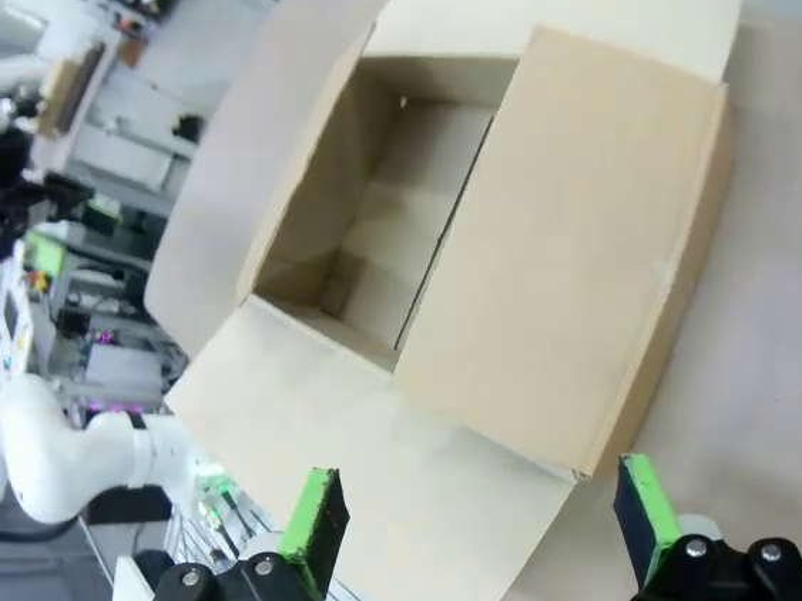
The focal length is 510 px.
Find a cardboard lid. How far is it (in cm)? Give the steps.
Location: (549, 288)
Edge pixels: (460, 208), (671, 289)
Size in the image = sqrt((671 - 460)**2 + (289 - 208)**2) = 226 px
True size ~ 12.3 cm
Distance = focal length * true size / size in the image = 510 * 12.3 / 226 = 27.8 cm
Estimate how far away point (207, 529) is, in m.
0.72
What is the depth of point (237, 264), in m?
0.64
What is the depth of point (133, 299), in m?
1.95
